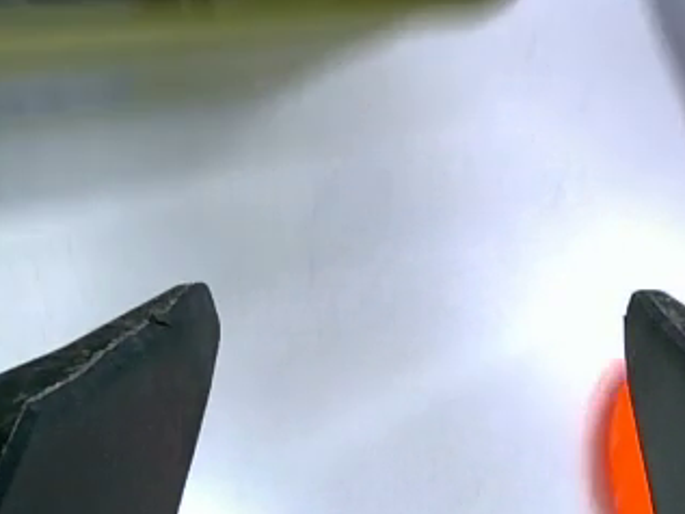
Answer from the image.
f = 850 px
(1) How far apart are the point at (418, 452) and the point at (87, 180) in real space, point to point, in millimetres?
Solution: Roughly 220 millimetres.
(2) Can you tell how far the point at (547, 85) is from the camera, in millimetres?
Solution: Somewhere near 582 millimetres.
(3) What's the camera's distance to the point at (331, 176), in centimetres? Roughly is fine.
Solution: 46 centimetres.
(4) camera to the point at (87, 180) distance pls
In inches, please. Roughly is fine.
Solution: Looks like 15 inches.
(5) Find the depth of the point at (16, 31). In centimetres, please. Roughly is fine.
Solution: Depth: 23 centimetres.
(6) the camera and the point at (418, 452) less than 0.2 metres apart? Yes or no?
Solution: no
